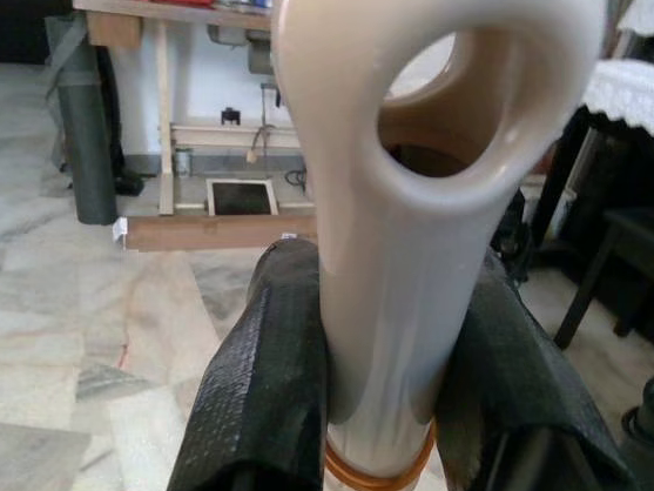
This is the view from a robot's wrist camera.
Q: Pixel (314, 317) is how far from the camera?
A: About 6.9 cm.
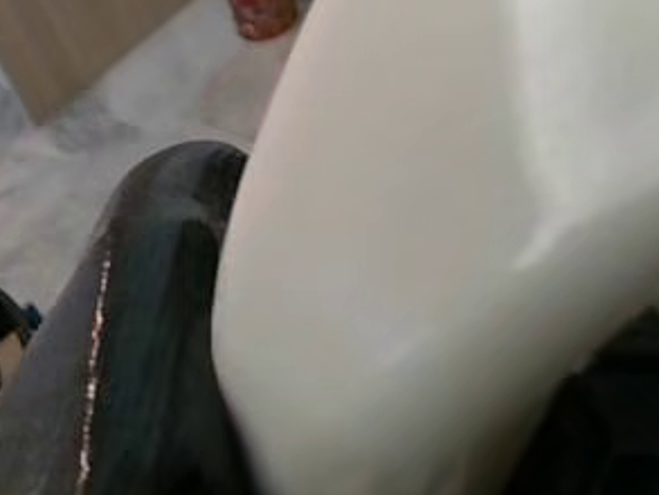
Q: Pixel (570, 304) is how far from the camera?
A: About 7.3 cm.
